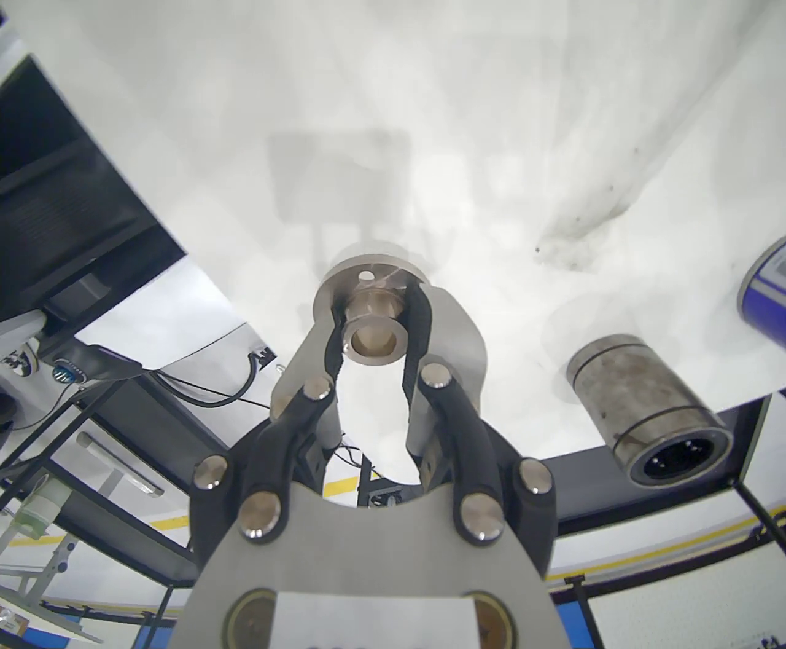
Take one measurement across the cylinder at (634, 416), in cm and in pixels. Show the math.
Actual size: about 4.9 cm
Edges: (603, 437), (685, 384)
Apparent size = sqrt((685 - 603)^2 + (437 - 384)^2) = 98 px
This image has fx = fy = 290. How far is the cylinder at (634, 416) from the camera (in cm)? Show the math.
Depth = focal length * actual size / apparent size = 290 * 4.9 / 98 = 14.5 cm
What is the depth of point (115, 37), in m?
0.116
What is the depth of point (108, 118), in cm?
13.5
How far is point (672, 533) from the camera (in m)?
1.546
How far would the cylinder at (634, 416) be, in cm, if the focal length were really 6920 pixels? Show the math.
Depth = focal length * actual size / apparent size = 6920 * 4.9 / 98 = 346.0 cm
